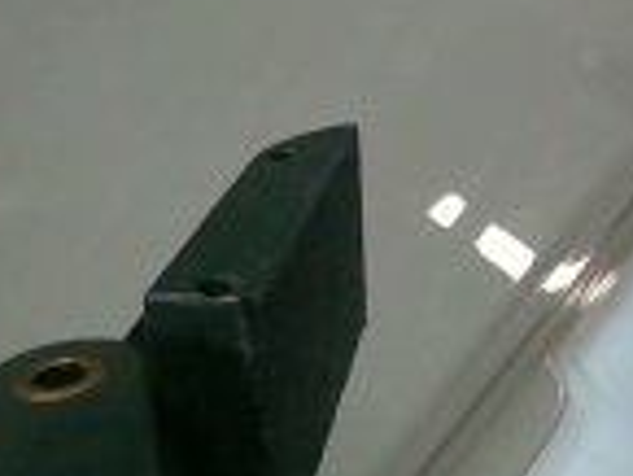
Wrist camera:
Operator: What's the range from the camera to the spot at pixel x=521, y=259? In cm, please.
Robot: The distance between the lens and the spot at pixel x=521, y=259 is 16.9 cm.
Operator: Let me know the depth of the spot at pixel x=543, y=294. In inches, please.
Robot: Looking through the camera, the spot at pixel x=543, y=294 is about 6.4 in away.
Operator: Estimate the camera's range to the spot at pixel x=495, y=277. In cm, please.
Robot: The range from the camera to the spot at pixel x=495, y=277 is 17.0 cm.
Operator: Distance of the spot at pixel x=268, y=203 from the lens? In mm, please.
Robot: The depth of the spot at pixel x=268, y=203 is 87 mm.
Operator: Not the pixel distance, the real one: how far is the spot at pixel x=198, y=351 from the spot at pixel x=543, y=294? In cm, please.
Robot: A string stretched from the spot at pixel x=198, y=351 to the spot at pixel x=543, y=294 would measure 10.1 cm.
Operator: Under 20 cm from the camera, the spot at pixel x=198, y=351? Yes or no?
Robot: yes
